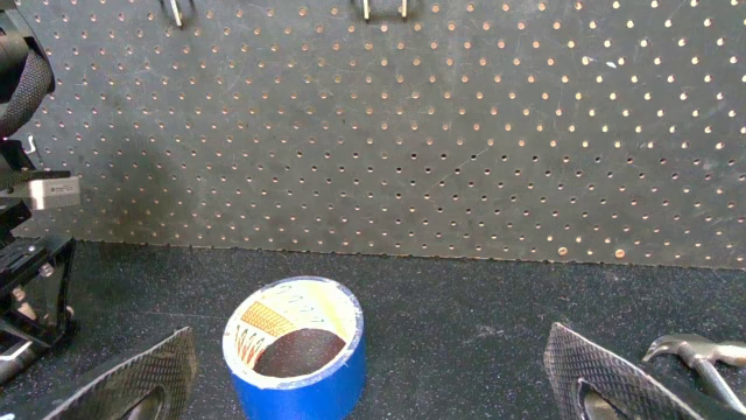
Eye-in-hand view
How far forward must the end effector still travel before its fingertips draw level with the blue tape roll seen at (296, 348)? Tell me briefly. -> 129 mm or so.
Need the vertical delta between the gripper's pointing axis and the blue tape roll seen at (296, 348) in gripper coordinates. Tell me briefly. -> Target offset 150 mm down.
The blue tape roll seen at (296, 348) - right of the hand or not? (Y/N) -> N
